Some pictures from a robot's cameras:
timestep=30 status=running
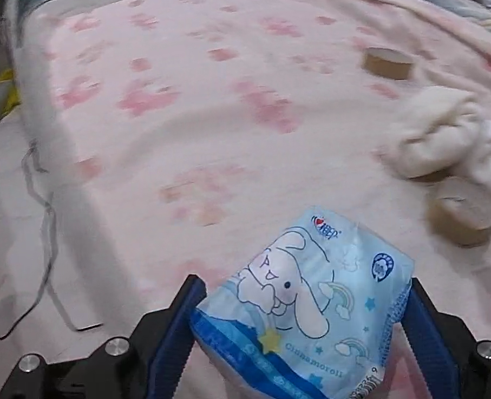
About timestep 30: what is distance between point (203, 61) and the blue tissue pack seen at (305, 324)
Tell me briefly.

Just about 11.2 inches.

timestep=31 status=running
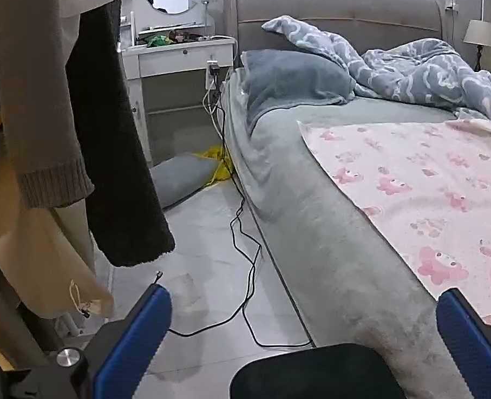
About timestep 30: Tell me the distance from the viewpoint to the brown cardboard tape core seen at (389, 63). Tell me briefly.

11.7 inches, roughly.

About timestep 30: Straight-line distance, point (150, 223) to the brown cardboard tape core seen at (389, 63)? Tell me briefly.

Roughly 10.8 inches.

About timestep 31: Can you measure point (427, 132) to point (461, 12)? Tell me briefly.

Close to 83.8 inches.

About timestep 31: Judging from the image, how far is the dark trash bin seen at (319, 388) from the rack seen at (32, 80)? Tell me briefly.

Straight line: 22.7 inches.

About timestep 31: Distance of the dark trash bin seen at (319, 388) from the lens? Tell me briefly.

18.3 inches from the camera.

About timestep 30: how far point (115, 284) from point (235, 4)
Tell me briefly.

Close to 17.4 inches.

